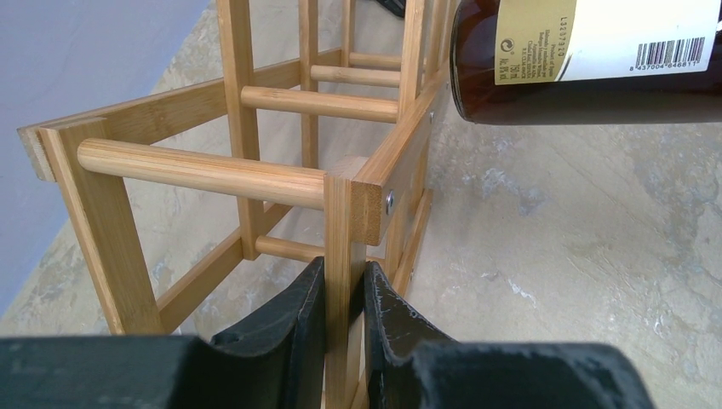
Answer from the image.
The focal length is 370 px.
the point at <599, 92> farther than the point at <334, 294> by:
47 mm
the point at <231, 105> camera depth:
213 mm
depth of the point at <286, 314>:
88 mm
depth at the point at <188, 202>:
390 mm
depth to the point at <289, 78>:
280 mm
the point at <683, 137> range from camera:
329 mm
